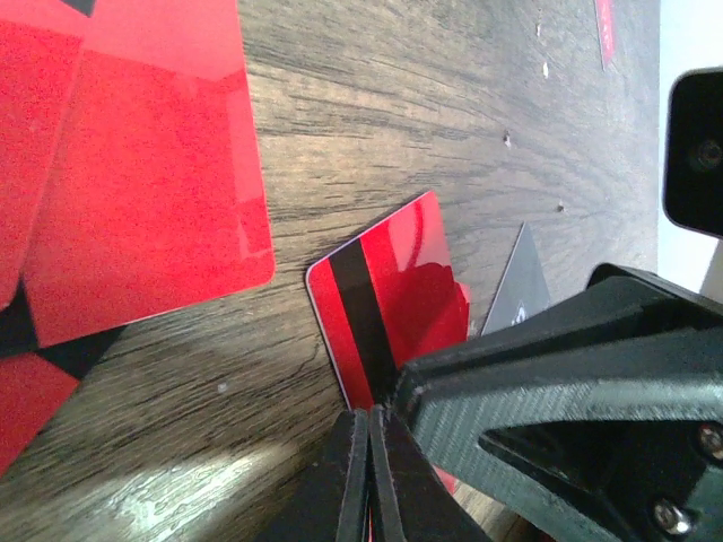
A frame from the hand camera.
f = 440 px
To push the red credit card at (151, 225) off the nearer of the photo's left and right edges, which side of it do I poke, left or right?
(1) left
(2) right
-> (2) right
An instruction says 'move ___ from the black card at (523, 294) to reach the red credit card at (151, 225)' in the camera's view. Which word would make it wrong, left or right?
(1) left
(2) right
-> (2) right
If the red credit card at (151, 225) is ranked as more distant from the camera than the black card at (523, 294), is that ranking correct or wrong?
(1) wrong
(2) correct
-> (1) wrong
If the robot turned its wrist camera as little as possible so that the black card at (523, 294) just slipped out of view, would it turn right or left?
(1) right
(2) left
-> (2) left
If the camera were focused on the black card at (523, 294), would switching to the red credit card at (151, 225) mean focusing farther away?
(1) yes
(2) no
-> (2) no
